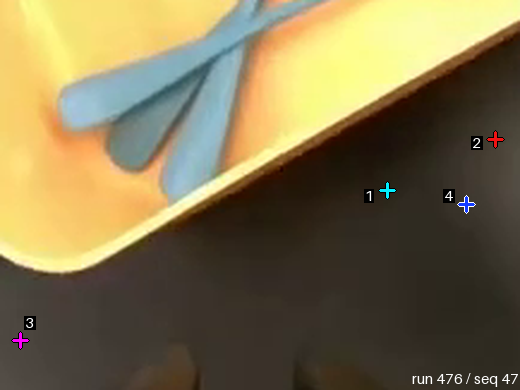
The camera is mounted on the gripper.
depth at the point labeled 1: 25.7 cm
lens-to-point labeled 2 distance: 25.0 cm
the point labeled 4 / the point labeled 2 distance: 2.1 cm
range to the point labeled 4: 25.1 cm
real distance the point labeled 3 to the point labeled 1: 14.6 cm
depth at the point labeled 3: 28.5 cm
